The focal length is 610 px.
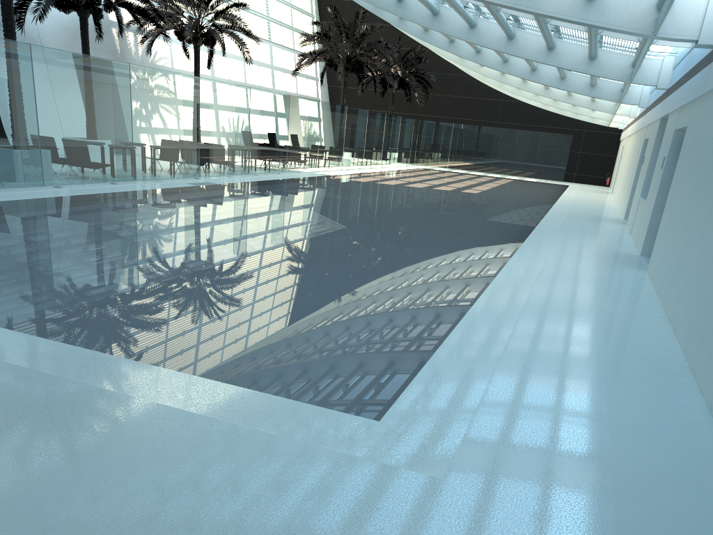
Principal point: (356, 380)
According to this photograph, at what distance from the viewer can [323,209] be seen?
1400 cm

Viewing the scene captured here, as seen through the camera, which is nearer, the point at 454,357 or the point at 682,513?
the point at 682,513

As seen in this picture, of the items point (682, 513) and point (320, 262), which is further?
point (320, 262)

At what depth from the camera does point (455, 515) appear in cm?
301

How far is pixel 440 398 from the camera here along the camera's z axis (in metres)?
4.42

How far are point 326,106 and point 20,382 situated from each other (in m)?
23.7

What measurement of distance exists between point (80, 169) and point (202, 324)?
1022 centimetres

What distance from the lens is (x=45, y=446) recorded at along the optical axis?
3239mm

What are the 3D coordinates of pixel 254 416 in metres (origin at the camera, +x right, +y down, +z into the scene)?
(-0.65, 0.23, 3.86)

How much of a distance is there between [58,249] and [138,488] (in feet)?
19.4

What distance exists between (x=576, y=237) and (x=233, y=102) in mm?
11317

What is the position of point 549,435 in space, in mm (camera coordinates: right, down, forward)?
(1255, 360, 3958)

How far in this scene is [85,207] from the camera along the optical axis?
430 inches

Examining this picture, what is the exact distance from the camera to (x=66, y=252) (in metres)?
7.60

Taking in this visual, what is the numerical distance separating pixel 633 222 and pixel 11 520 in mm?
15400

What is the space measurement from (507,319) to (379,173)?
2310cm

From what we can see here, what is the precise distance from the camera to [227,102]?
59.7ft

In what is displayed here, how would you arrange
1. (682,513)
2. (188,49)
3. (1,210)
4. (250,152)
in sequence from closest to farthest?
(682,513), (1,210), (250,152), (188,49)

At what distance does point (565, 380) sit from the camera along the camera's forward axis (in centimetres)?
494

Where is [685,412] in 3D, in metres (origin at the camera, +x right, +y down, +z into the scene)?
(2.47, 0.24, 4.56)

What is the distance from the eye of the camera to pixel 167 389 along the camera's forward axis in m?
4.12

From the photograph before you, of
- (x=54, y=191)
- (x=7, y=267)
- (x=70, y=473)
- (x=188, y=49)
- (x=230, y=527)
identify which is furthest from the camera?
(x=188, y=49)

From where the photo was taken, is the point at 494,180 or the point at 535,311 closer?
the point at 535,311
